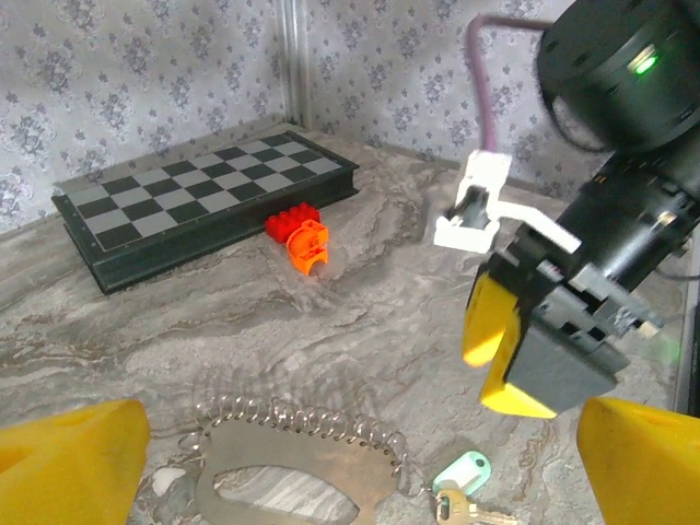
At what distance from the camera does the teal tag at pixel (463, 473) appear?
Roughly 303 mm
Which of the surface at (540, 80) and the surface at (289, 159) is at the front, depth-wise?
The surface at (540, 80)
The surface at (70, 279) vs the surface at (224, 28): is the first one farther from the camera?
Nope
